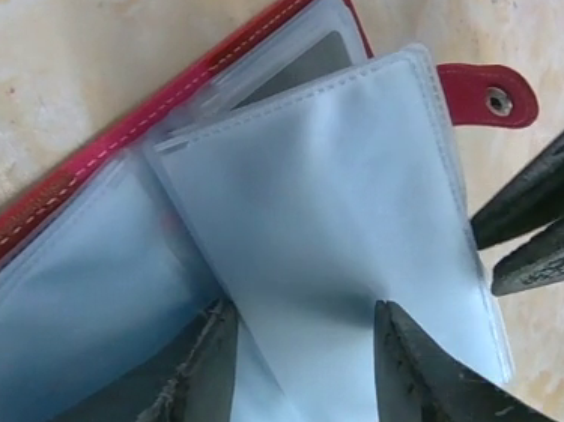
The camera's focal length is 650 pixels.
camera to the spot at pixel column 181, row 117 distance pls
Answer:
Around 0.144 m.
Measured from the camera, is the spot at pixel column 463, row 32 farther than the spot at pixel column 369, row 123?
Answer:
Yes.
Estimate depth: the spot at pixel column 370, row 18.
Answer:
Roughly 0.201 m from the viewpoint.
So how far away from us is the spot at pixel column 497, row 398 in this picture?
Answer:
The spot at pixel column 497, row 398 sits about 0.088 m away.
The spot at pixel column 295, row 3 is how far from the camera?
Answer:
0.174 m.
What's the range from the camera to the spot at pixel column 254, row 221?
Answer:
0.135 m from the camera.
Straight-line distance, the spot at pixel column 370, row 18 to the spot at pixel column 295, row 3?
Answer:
About 0.036 m.
